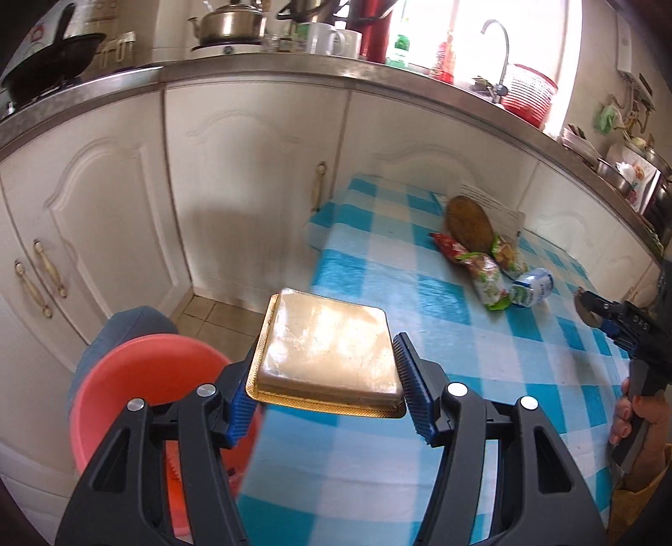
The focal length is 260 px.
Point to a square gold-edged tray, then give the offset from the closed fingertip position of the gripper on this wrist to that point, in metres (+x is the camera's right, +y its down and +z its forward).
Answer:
(325,348), offset (-0.002, -0.006, -0.035)

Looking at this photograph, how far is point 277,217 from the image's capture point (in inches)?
22.42

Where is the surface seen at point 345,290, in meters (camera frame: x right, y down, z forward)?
(0.012, 0.014, 0.225)

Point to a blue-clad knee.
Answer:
(125, 331)

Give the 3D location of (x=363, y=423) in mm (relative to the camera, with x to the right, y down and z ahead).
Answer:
(19, 93, 140)

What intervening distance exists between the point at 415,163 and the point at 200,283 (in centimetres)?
73.6

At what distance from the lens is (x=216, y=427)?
62 millimetres

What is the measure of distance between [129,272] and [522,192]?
0.902 meters

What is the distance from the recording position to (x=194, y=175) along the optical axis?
517 millimetres

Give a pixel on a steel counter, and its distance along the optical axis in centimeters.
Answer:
[251,71], 33.9 centimeters

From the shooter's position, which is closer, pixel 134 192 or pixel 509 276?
pixel 509 276

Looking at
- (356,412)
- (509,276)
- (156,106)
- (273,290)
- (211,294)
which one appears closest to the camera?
(356,412)

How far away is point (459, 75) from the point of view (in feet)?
2.224

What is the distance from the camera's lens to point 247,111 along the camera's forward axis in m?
0.410

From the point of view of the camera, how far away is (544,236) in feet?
1.531

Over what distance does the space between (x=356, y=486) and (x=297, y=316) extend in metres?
0.106

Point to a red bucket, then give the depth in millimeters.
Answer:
(155, 398), 270 millimeters

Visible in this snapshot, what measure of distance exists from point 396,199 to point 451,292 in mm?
212

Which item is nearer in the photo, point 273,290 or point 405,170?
point 405,170

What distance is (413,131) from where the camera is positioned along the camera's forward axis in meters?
0.397

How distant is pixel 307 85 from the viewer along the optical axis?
1.206 ft
